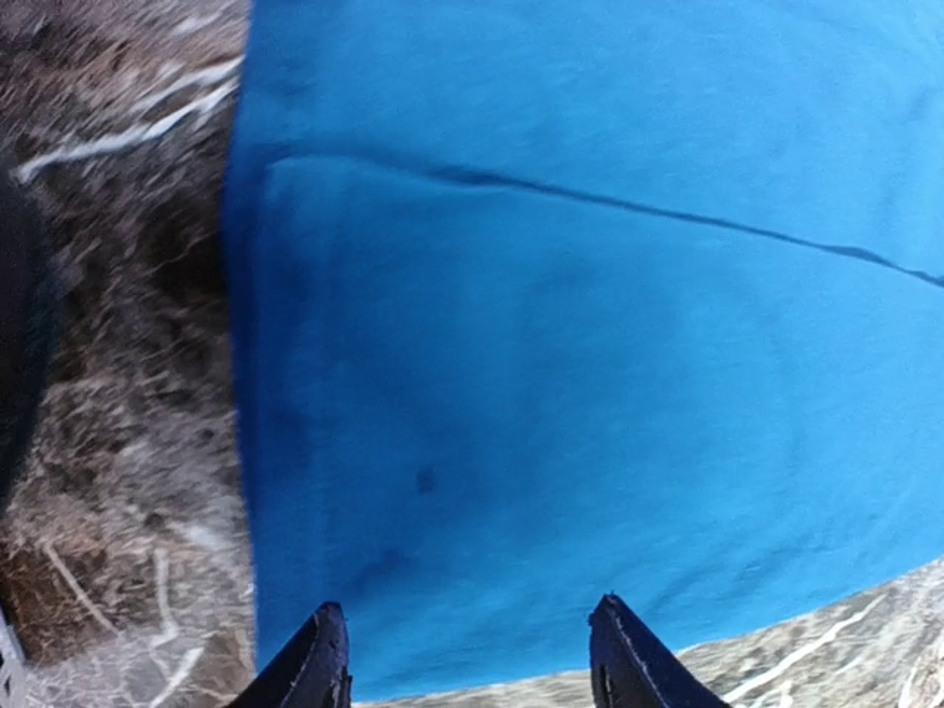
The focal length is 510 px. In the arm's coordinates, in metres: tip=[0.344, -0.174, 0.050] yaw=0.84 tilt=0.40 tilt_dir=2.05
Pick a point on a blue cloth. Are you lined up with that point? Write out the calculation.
Blue cloth: pixel (587, 266)
Spot straight below the gripper: (453, 562)
Offset right in the picture ≈ 0.035 m
Offset up in the picture ≈ 0.075 m
Picture right, in the arm's axes = (cos(yaw), sin(yaw)) = (cos(0.84), sin(0.84)) = (0.667, 0.745)
Picture up, in the arm's axes = (-sin(yaw), cos(yaw)) = (-0.745, 0.667)
Move = offset right * picture right + offset up * picture up = 0.035 * (0.667, 0.745) + 0.075 * (-0.745, 0.667) = (-0.033, 0.076) m
Target = tip + move = (0.344, -0.174) + (-0.033, 0.076) = (0.311, -0.098) m
Length of the move = sqrt((-0.033)^2 + 0.076^2) = 0.083 m
Lined up (within 0.02 m)? 0.083 >= 0.02, so no
